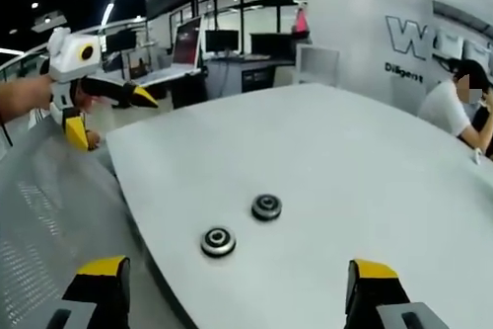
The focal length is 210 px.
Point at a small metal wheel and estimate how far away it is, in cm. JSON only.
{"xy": [217, 242], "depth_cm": 22.7}
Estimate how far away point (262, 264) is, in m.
0.224
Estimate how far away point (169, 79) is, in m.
0.739
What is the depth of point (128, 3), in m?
3.074
